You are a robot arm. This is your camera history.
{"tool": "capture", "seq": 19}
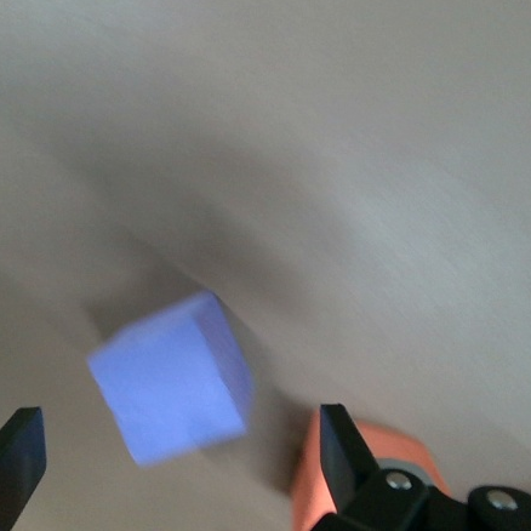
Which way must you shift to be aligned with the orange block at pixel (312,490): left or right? right
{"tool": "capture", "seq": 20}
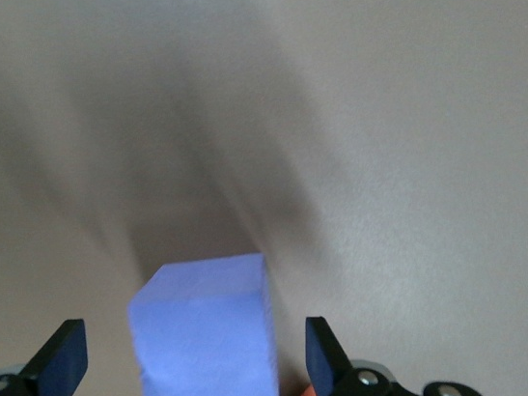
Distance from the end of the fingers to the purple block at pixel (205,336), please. 1.1 cm
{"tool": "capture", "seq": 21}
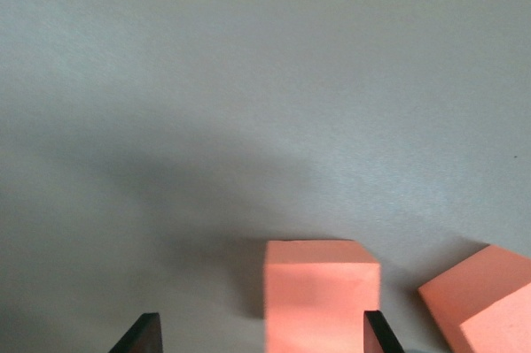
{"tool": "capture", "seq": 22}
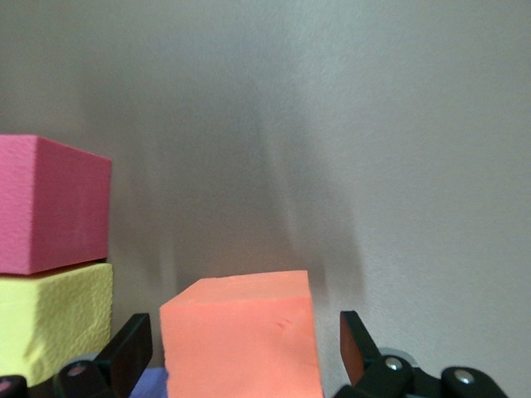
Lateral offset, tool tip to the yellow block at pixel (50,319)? left: 8.8 cm
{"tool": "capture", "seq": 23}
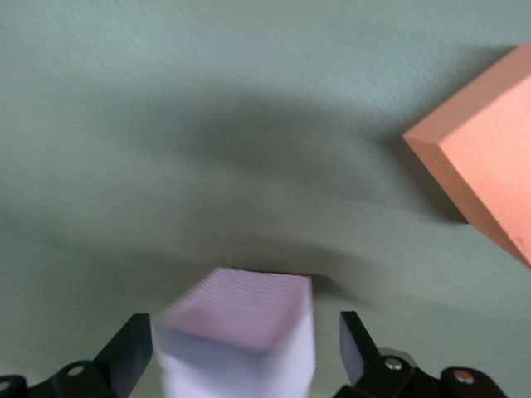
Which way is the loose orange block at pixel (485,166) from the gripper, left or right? right
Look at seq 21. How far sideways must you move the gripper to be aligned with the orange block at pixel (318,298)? right: 2.9 cm
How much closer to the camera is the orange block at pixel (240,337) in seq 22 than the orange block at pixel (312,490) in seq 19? 11.5 cm
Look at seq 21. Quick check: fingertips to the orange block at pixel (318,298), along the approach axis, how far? 2.1 cm
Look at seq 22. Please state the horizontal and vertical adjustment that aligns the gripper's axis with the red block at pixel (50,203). left: 8.9 cm; up: 6.0 cm
